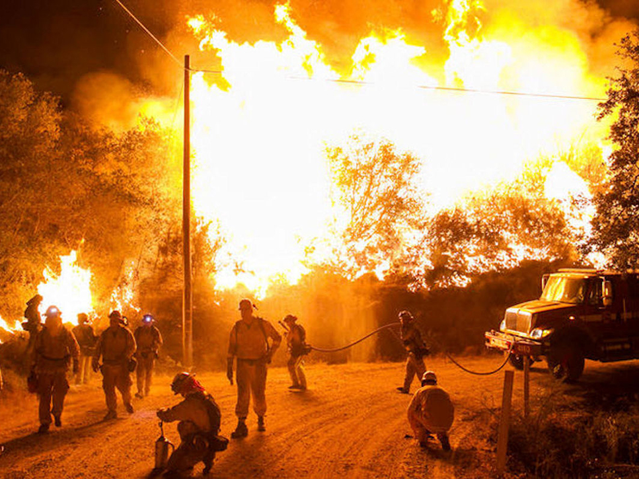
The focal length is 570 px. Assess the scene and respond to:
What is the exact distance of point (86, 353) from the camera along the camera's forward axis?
45.9 feet

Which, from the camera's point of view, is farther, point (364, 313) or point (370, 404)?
point (364, 313)

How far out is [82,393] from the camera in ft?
43.6

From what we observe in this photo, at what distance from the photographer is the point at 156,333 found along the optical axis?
1245 centimetres

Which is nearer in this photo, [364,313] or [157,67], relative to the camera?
[364,313]

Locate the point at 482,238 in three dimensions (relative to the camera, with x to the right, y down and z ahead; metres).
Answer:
(6.61, -0.03, 23.02)

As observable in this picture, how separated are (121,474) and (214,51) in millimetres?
19088

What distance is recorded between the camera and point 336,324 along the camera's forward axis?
20920mm

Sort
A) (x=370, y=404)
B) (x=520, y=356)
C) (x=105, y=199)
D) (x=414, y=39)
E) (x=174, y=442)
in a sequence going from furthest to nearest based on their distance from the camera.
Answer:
(x=414, y=39)
(x=105, y=199)
(x=520, y=356)
(x=370, y=404)
(x=174, y=442)

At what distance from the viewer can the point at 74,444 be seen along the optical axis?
854 centimetres

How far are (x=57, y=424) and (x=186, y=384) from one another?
4.08 m

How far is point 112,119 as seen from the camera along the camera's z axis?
87.8ft

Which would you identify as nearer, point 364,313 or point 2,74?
point 2,74

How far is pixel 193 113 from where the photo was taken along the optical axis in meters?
22.8

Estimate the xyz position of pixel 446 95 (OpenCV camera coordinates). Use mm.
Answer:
(6177, -7012, 27693)

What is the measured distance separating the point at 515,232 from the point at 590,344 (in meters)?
10.2

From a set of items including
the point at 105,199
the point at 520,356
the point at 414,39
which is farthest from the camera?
the point at 414,39

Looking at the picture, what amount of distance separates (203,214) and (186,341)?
7.35 metres

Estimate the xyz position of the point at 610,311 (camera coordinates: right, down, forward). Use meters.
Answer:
(7.06, 1.75, 13.80)

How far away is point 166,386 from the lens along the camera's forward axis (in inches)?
560

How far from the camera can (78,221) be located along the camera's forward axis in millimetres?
19456

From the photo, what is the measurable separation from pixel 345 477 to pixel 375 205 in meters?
15.2

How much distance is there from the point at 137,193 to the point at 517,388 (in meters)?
14.4
